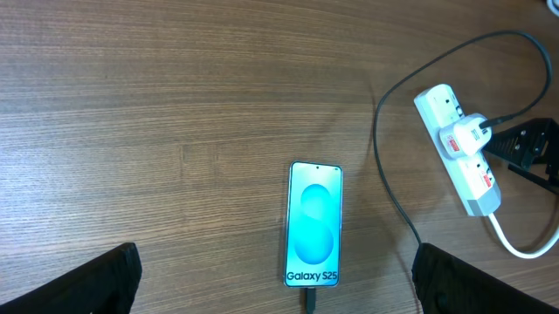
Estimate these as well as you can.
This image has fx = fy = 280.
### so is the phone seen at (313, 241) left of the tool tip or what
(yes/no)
no

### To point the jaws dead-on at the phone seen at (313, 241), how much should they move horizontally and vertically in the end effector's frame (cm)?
3.9 centimeters right, 16.5 centimeters down

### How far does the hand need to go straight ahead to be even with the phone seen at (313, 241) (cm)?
18.9 centimeters

